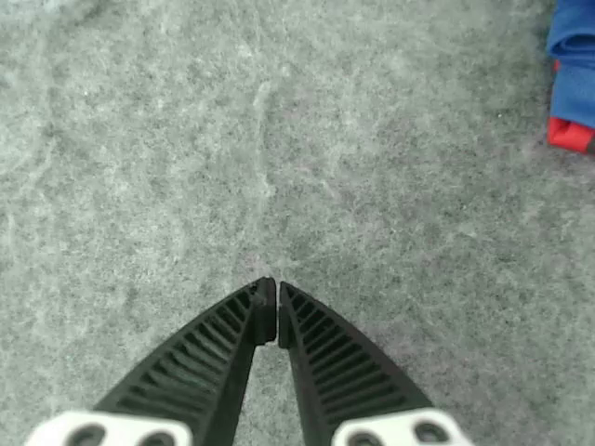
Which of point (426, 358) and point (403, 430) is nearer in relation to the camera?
point (403, 430)

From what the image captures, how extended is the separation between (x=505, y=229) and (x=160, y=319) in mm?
117

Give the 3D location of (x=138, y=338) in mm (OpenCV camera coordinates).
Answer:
(-55, 38, 138)

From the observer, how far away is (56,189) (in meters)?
0.144

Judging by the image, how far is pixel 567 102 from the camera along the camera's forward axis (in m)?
0.129

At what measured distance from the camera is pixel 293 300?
119 millimetres

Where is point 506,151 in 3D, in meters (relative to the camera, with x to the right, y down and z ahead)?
(0.067, -0.024, 0.141)

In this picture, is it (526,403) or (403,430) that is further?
(526,403)

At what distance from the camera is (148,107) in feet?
0.479

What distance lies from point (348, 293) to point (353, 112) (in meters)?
0.061

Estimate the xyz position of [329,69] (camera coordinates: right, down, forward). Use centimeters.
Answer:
(0.8, -5.4, 14.6)

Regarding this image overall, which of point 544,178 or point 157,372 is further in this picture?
point 544,178

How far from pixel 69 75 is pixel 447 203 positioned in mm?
138

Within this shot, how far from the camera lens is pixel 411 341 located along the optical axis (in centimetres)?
13.6

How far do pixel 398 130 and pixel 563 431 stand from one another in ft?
0.361

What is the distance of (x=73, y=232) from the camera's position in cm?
14.2

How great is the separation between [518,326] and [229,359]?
9.5cm

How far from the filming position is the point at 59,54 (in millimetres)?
149

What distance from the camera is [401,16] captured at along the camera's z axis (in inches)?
5.80

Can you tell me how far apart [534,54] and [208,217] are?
0.409 feet

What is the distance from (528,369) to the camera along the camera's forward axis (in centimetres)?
13.4
